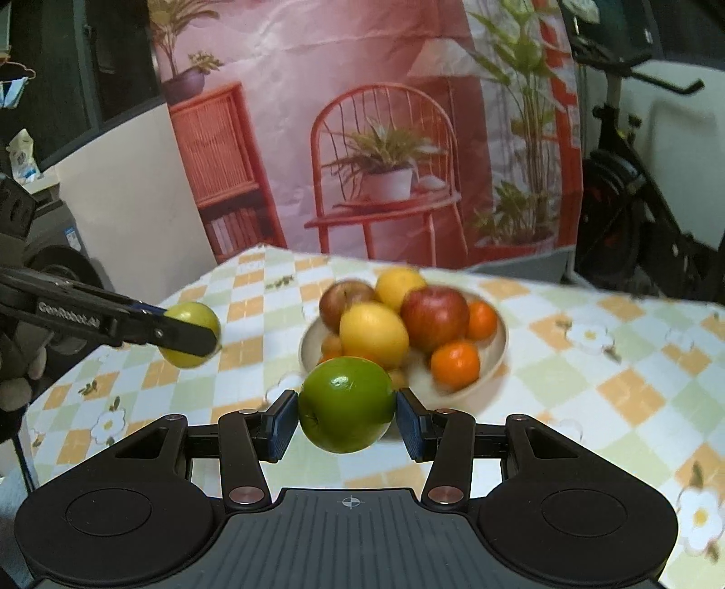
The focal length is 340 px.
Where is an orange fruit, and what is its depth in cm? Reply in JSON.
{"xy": [454, 363], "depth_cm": 25.6}
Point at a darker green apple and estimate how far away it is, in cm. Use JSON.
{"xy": [345, 397], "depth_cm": 13.1}
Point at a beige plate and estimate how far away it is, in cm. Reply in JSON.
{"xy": [308, 346], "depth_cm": 32.9}
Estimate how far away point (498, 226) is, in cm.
98.1
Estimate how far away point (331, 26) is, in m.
0.624
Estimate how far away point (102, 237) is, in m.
1.072
